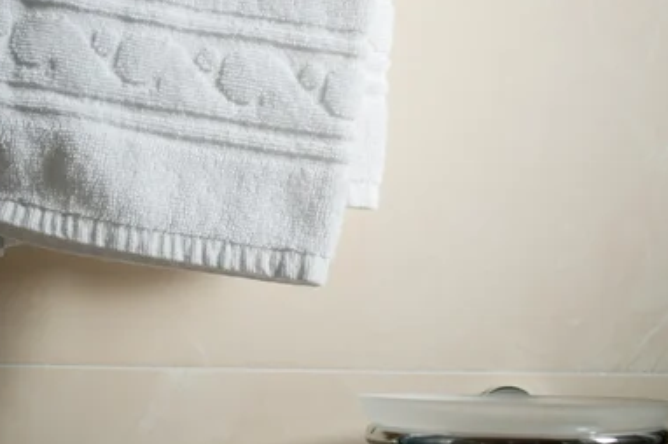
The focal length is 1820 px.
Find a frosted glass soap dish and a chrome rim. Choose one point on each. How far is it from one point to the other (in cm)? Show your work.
Frosted glass soap dish: at (516, 437), depth: about 66.3 cm
Chrome rim: at (520, 443), depth: about 66.2 cm
Difference across the image: about 0.2 cm
Depth difference = 66.3 - 66.2 = 0.1 cm
Total distance = sqrt(difference across the image^2 + depth difference^2) = sqrt(0.2^2 + 0.1^2) = 0.2 cm
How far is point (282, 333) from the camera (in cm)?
77.9
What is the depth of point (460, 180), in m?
0.784
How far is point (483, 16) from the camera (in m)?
0.788
